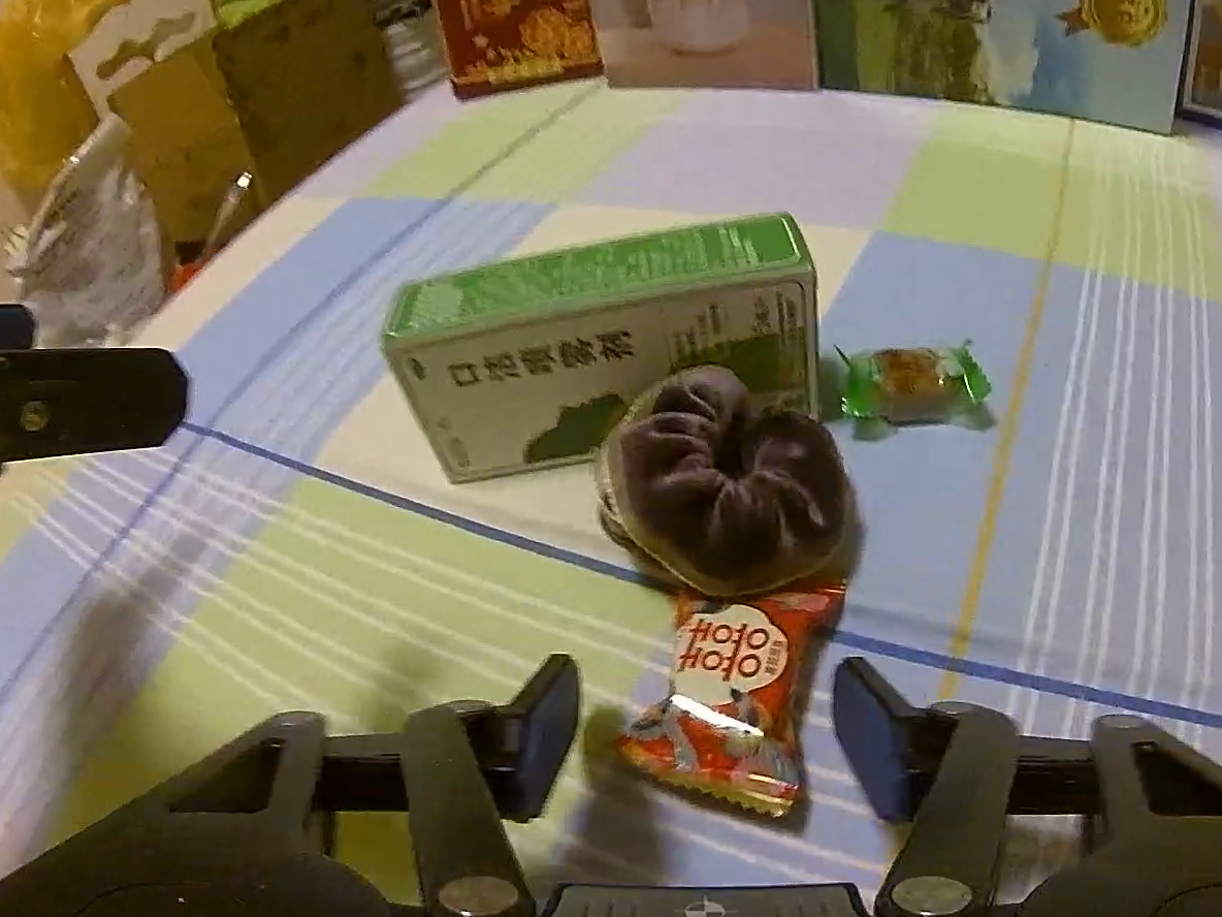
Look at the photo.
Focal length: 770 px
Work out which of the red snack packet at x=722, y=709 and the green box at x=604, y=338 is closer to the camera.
The red snack packet, I think.

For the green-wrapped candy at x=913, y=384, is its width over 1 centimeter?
yes

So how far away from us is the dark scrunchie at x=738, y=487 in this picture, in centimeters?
That's 17.2 centimeters.

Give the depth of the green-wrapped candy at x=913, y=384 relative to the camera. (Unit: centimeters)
It's 21.5 centimeters away.

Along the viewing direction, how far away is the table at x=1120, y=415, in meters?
Close to 0.215 meters.

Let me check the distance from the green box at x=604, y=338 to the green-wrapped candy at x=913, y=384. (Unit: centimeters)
Roughly 8.9 centimeters in a straight line.

